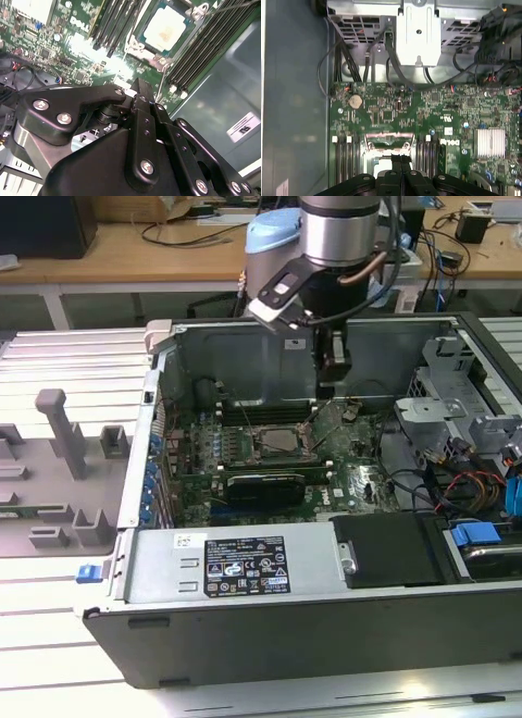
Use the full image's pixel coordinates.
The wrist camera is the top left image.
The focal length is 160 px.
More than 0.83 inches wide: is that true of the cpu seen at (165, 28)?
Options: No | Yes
Yes

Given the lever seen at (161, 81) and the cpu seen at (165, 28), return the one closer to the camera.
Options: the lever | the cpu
the cpu

